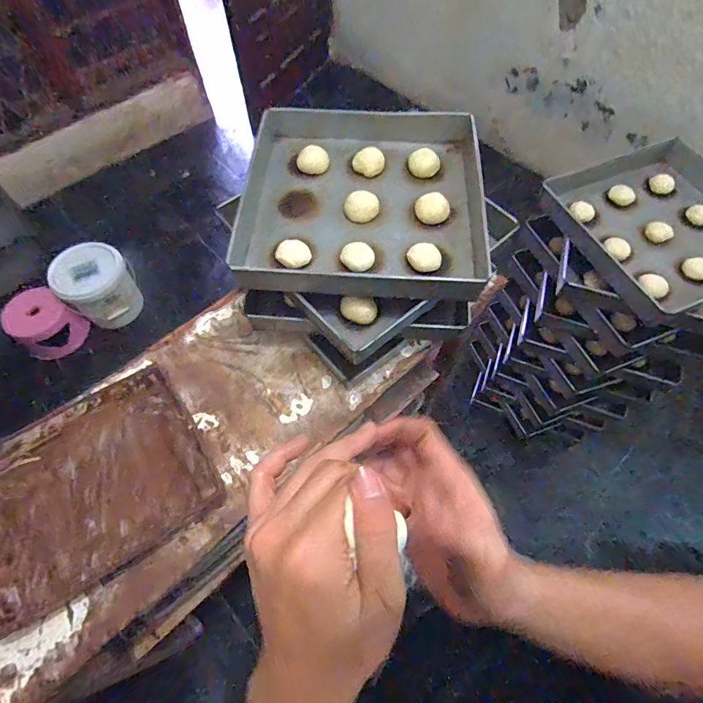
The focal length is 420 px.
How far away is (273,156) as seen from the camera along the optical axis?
2.701 feet

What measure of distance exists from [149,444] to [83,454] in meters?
0.11

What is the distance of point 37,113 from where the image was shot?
6.471 feet

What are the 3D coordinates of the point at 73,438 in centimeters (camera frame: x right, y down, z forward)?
(-48.0, 15.0, 72.1)

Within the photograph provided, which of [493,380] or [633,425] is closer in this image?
[633,425]

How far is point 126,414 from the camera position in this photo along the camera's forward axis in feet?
2.44

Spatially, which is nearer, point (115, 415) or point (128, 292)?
point (115, 415)

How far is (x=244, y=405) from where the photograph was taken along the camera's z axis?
31.18 inches

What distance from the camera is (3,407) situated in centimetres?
150.5

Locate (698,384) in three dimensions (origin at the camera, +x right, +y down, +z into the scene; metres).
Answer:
(0.840, 0.079, 1.012)

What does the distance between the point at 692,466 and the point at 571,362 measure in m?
0.46

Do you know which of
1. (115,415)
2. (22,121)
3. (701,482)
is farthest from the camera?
(22,121)

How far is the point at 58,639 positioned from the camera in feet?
1.99

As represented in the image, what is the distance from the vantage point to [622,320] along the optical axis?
95.5cm

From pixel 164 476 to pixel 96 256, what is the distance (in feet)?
4.09

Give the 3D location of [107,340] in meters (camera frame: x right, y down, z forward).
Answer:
(-1.043, -0.045, 1.783)

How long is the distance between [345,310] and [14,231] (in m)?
1.56

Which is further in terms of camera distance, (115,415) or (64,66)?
(64,66)

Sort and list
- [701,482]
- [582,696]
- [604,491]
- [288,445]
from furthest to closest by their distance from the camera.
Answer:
[604,491] → [701,482] → [582,696] → [288,445]

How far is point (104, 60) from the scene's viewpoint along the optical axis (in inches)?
80.77

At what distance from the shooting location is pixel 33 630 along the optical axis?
0.60 metres

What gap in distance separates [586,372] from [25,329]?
6.165ft

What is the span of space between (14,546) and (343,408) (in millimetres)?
557
